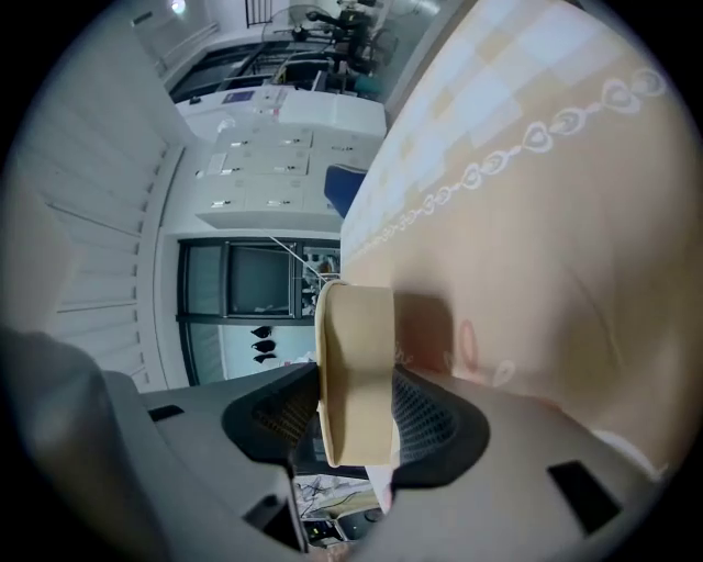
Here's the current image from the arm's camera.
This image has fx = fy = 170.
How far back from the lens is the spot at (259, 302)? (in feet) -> 6.9 ft.
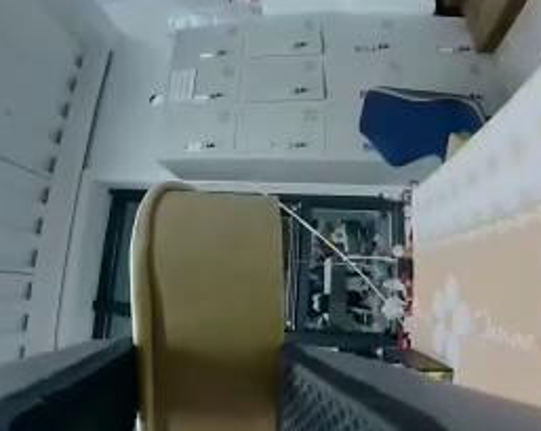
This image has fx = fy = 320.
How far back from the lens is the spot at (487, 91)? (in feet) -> 5.6 ft.
